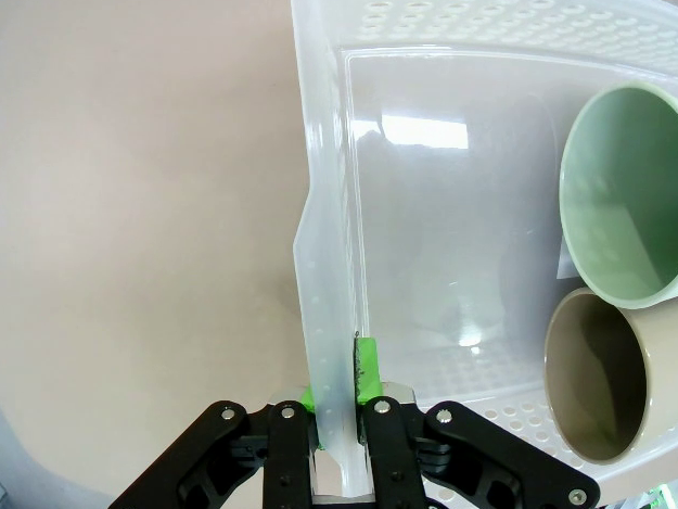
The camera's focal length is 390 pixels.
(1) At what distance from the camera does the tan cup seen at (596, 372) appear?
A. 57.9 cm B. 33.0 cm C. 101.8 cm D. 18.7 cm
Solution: D. 18.7 cm
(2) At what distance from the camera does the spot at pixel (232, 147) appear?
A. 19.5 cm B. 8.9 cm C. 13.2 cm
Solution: A. 19.5 cm
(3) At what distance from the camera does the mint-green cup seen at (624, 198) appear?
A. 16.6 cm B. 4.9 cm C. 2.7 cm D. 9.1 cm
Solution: A. 16.6 cm
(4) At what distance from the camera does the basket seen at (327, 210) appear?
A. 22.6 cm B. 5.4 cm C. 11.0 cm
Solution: C. 11.0 cm
